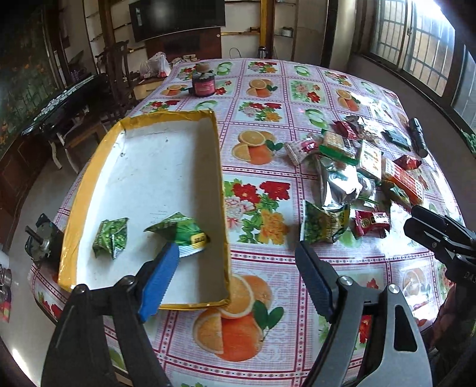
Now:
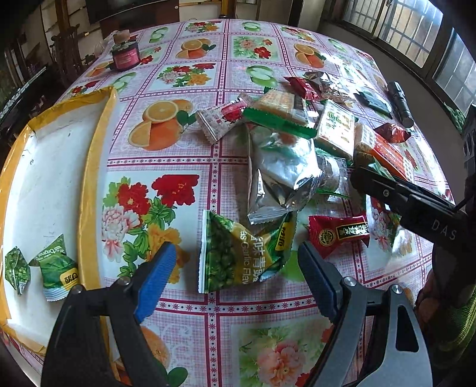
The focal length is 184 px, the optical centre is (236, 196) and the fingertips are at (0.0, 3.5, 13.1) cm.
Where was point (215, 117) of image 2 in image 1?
[297, 148]
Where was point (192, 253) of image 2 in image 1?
[291, 227]
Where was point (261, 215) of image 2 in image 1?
[329, 207]
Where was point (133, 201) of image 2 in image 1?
[246, 194]
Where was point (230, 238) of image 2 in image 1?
[319, 213]
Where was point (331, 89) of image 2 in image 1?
[365, 130]
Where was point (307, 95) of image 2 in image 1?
[349, 136]
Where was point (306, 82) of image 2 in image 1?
[348, 125]
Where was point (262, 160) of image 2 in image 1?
[328, 177]
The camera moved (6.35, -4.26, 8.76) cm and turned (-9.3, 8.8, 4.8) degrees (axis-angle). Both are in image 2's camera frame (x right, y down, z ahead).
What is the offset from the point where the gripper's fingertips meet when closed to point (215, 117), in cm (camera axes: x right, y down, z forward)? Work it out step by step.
Match in image 1: (297, 148)
Lens distortion: too large to triangulate
Depth by eye ≈ 16.3 cm
Right of the camera ≈ -2.0 cm
Down from the camera ≈ -7.5 cm
From the fingertips = (right, down, depth) − fingertips = (-2.0, -7.5, 16.3) − (0.0, 3.5, 13.1) = (-2.0, -11.0, 3.2) cm
Between the fingers? no
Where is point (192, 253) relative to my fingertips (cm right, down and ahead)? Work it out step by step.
Match in image 1: (291, 227)
Lens distortion: too large to triangulate
Depth by eye ≈ 12.3 cm
Right of the camera ≈ -3.1 cm
Down from the camera ≈ 4.0 cm
From the fingertips = (right, down, depth) − fingertips = (-3.1, 4.0, 12.3) − (0.0, 3.5, 13.1) = (-3.1, 0.5, -0.8) cm
Between the fingers? maybe
